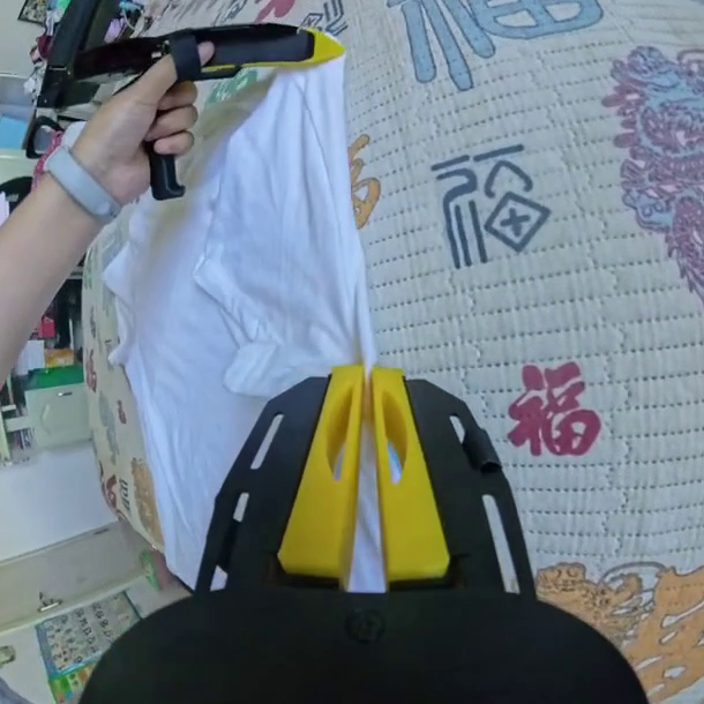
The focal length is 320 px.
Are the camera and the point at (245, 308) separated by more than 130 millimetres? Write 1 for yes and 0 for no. 1
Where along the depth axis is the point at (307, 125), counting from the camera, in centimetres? Approx. 17.9 centimetres.
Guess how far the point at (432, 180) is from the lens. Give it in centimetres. Approx. 14.5 centimetres.
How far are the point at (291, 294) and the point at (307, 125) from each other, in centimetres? Approx. 11.0 centimetres.
